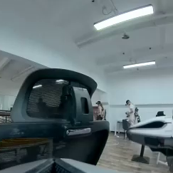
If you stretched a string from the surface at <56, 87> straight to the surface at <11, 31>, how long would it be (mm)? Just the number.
2317
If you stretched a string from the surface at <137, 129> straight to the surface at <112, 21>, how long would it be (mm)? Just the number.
2116
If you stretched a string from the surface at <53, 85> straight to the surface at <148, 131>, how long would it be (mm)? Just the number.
272
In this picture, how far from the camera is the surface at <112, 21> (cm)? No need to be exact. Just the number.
189
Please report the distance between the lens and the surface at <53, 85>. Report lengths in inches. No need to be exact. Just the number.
13
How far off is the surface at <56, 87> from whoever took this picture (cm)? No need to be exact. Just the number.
32
